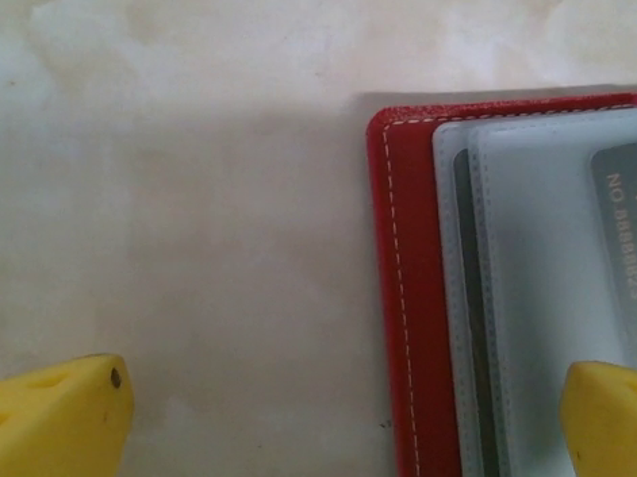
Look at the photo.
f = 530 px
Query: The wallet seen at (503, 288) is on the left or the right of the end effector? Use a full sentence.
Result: The wallet seen at (503, 288) lies to the gripper's right.
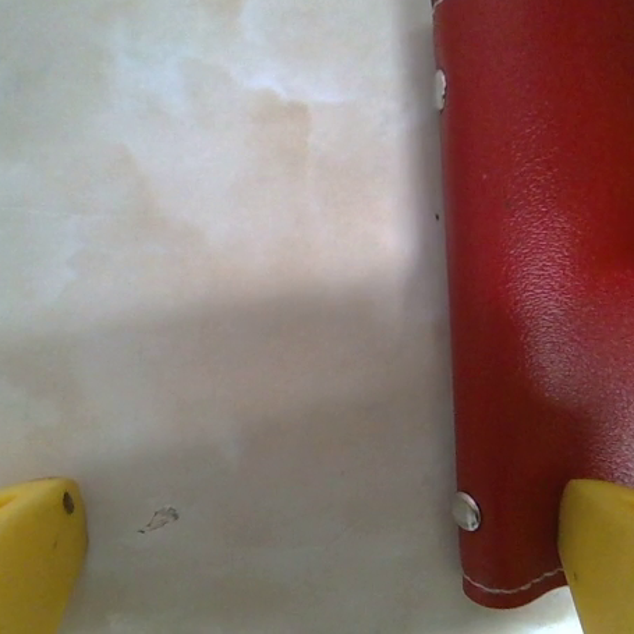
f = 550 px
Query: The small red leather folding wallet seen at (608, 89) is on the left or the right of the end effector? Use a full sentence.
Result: The small red leather folding wallet seen at (608, 89) lies to the gripper's right.
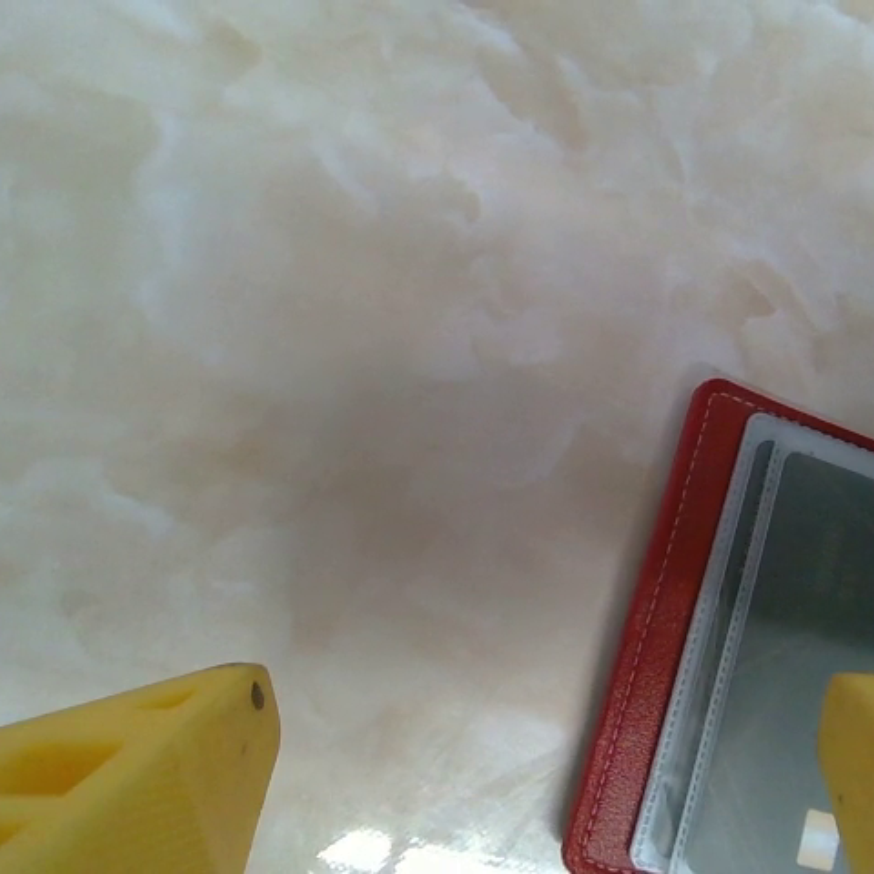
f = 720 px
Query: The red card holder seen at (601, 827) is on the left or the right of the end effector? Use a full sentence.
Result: The red card holder seen at (601, 827) lies to the gripper's right.
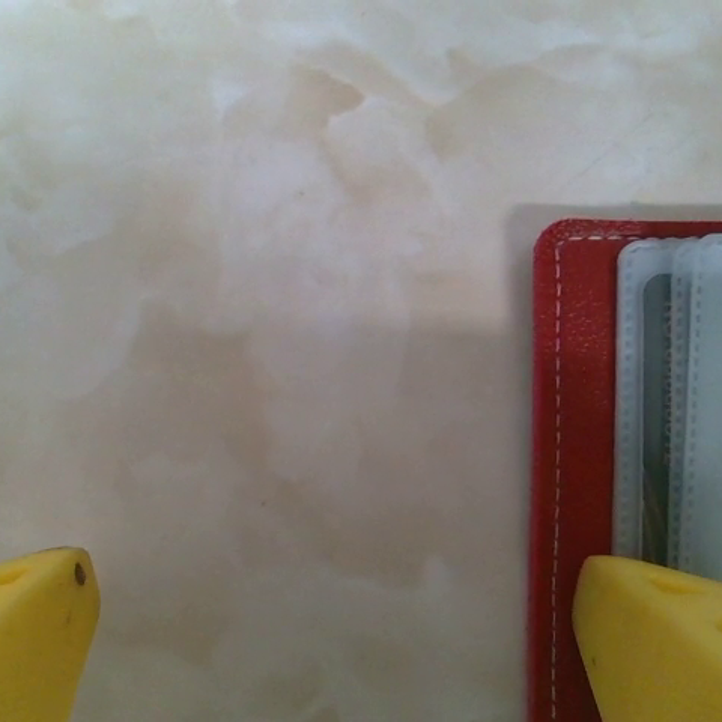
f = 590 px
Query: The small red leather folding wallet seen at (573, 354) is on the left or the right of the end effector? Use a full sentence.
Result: The small red leather folding wallet seen at (573, 354) lies to the gripper's right.
